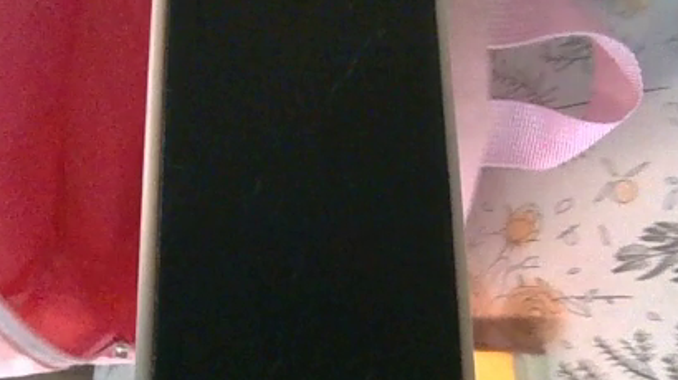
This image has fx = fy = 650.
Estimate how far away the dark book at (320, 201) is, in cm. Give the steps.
Physical size: about 3.8 cm
Opposite edges: (149, 201), (458, 201)
Size in the image = 458 - 149 = 309 px
Distance from the camera = focal length * physical size / size in the image = 650 * 3.8 / 309 = 8.0 cm
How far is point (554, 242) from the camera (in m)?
0.272
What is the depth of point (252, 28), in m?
0.083
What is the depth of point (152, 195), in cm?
7.7
